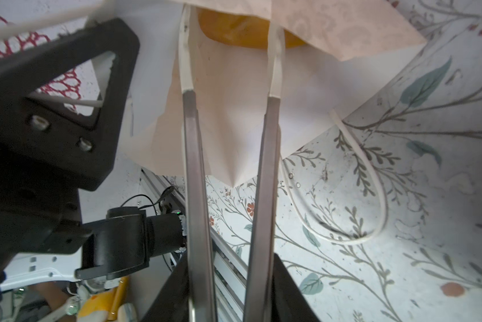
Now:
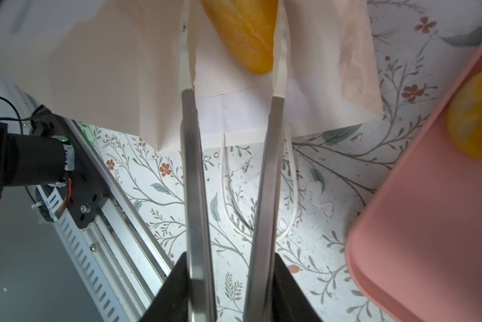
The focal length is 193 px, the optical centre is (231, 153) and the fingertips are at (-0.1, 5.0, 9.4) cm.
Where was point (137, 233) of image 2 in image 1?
[245, 281]
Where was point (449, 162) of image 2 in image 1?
out of view
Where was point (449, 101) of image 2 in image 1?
out of view
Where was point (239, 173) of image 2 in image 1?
[320, 185]
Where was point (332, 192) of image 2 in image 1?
[456, 159]
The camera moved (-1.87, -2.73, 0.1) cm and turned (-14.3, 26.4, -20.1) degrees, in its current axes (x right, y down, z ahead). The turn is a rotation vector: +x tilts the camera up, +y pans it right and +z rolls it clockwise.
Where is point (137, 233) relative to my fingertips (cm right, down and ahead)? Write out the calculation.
Same point in image 1: (245, 281)
Lens distortion: small, but non-square pixels can throw off triangulation
Estimated depth ≈ 24.5 cm
Right of the camera ≈ -12.0 cm
Down from the camera ≈ 9.5 cm
From the fingertips = (right, down, depth) − fingertips = (-12.0, 9.5, 24.5) − (-0.1, 5.0, 9.4) = (-11.9, 4.5, 15.1) cm
Would the fingertips close on that exact spot? no
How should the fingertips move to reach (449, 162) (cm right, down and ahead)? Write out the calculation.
Same point in image 1: out of view, so can't triangulate
Estimated depth ≈ 13.8 cm
Right of the camera = (x − centre x) × depth ÷ focal length = (449 − 231) × 13.8 ÷ 193 = 15.6 cm
Down from the camera = (y − centre y) × depth ÷ focal length = (162 − 153) × 13.8 ÷ 193 = 0.6 cm
From the fingertips = (right, down, depth) − fingertips = (15.6, 0.6, 13.8) − (-0.1, 5.0, 9.4) = (15.7, -4.4, 4.4) cm
Would the fingertips close on that exact spot? no
